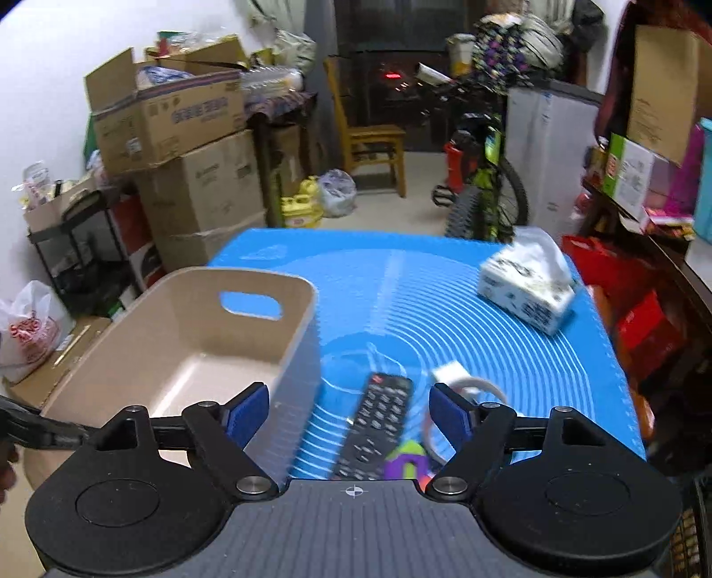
bin (x, y): (293, 347)
tissue pack position in the image: (529, 289)
black remote control (x, y): (374, 431)
